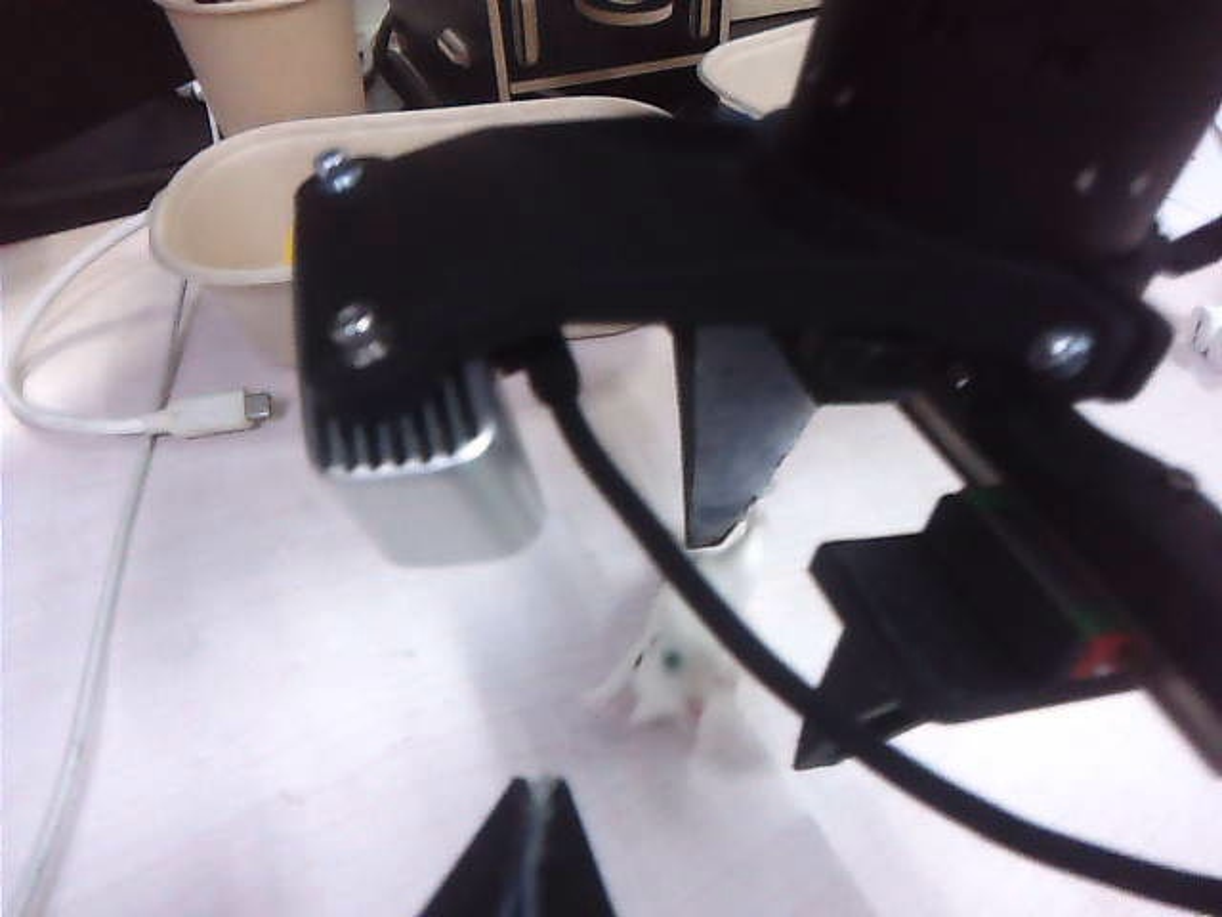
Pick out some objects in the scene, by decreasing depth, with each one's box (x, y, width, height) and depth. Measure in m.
- black box: [391, 0, 338, 103], 0.378 m
- beige paper cup: [157, 0, 208, 136], 0.324 m
- small white plush toy: [588, 510, 176, 214], 0.212 m

